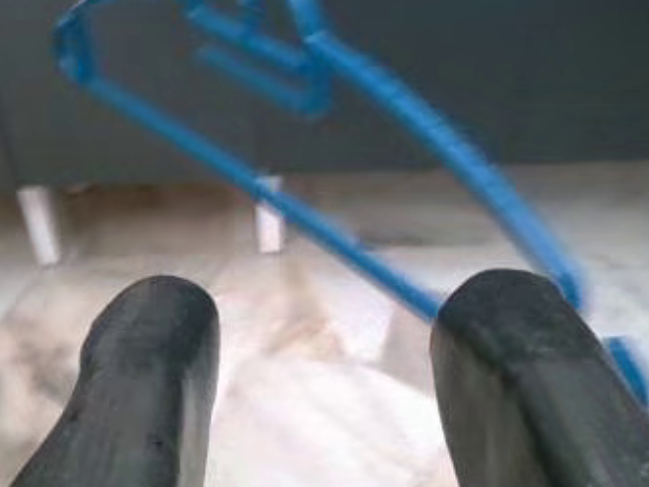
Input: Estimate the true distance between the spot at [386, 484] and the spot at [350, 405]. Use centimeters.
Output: Best guess: 13 cm.
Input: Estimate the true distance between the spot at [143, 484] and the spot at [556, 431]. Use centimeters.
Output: Best guess: 4 cm.
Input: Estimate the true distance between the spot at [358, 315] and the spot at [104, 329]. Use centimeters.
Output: Best guess: 112 cm.
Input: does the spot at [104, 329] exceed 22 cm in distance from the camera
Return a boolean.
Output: false
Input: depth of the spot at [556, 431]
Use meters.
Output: It's 0.07 m away.
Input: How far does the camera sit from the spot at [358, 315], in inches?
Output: The depth is 47 in.
